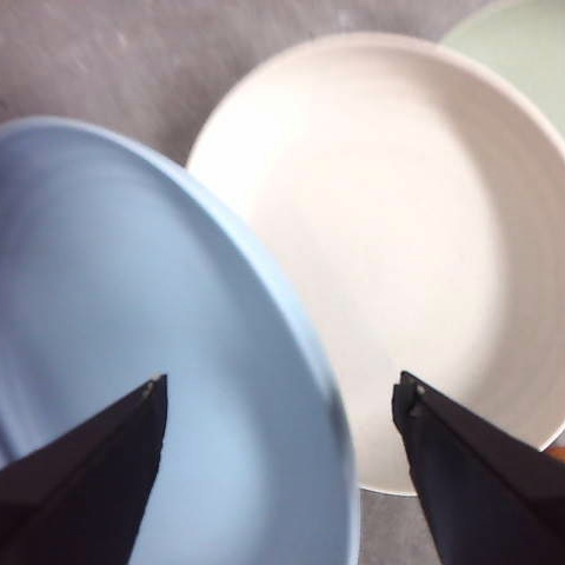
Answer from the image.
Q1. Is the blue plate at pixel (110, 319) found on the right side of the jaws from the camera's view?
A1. no

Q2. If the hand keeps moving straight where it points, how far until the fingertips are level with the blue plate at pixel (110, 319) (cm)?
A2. 8

